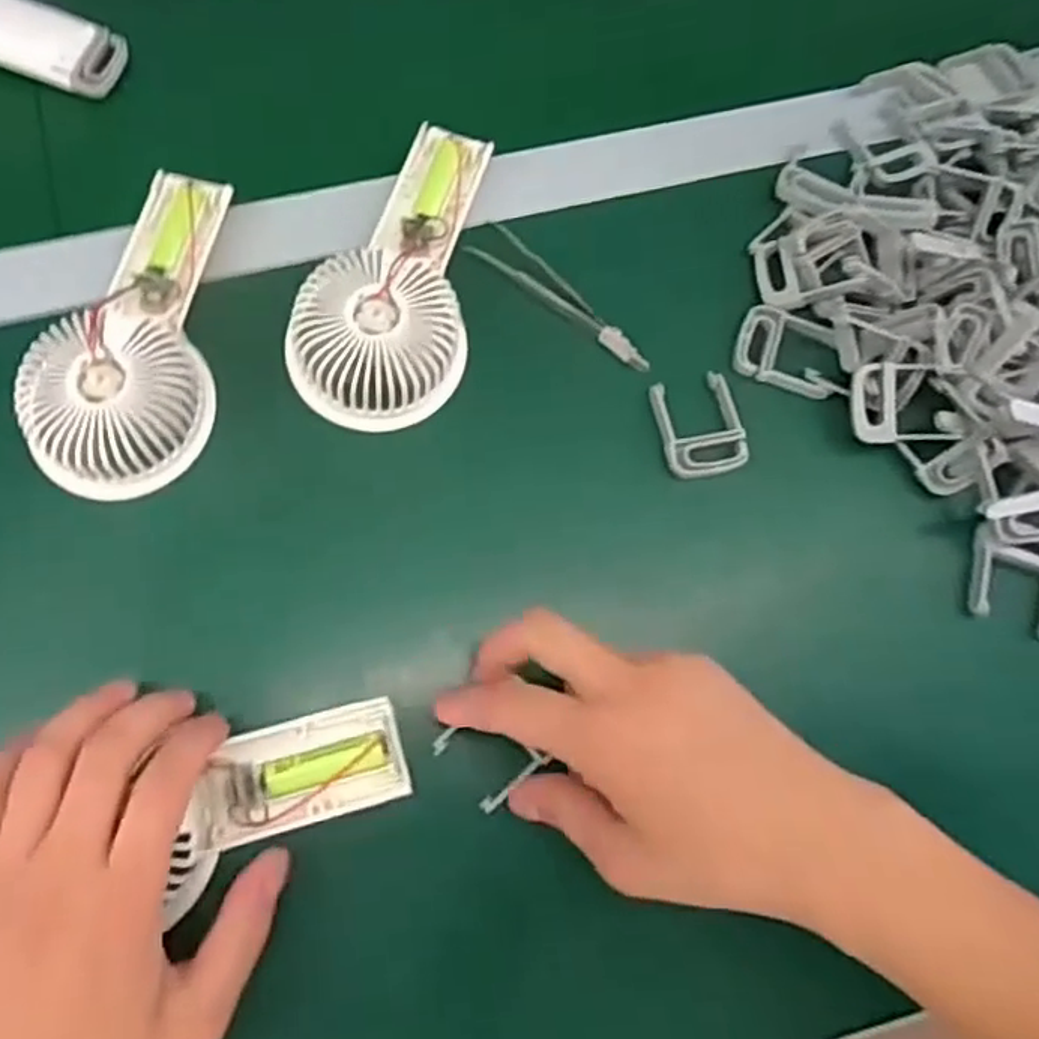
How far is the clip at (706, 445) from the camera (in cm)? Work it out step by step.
Edge pixels: (710, 371), (737, 470)
True span ≈ 5.0 cm
Span in pixels = √((737 - 710)² + (470 - 371)²) = 103 px
Focal length ≈ 880 px
Distance from the camera = focal length × true span / span in pixels = 880 × 5.0 / 103 = 42.7 cm
